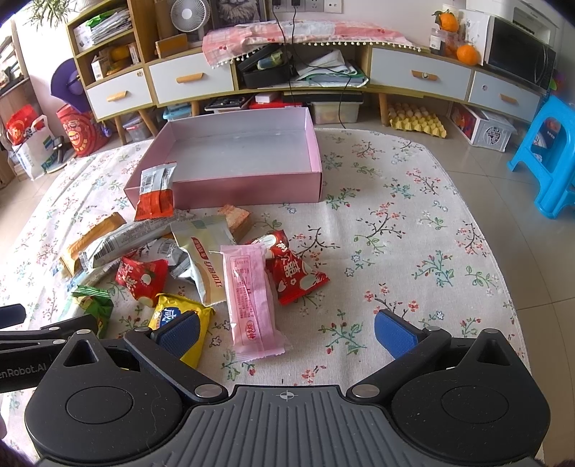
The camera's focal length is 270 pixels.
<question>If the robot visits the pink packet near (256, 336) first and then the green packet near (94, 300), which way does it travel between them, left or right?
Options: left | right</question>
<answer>left</answer>
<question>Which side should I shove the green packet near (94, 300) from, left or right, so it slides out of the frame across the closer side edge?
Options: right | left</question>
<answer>right</answer>
